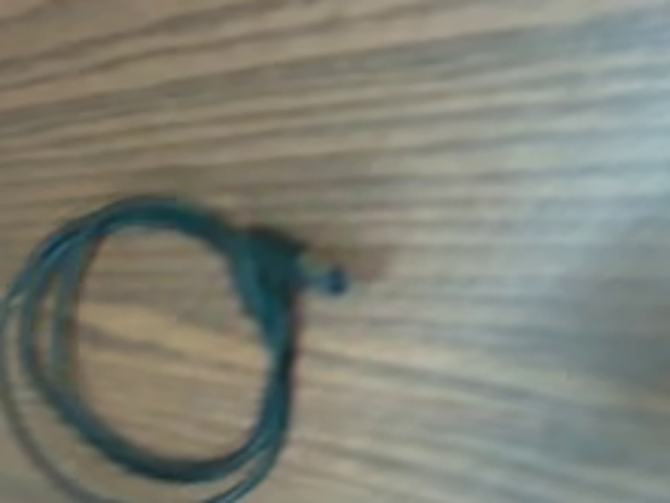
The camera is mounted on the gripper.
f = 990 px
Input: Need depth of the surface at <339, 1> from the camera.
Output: Roughly 31.6 cm from the viewpoint.
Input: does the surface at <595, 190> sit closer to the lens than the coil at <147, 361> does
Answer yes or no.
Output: Yes.
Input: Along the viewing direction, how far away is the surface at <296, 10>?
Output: 32.2 cm.
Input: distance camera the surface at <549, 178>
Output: About 29.1 cm.
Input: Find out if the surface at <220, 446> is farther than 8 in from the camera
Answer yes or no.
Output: Yes.
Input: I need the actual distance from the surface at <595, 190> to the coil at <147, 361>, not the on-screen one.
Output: It comes to 16.6 cm.
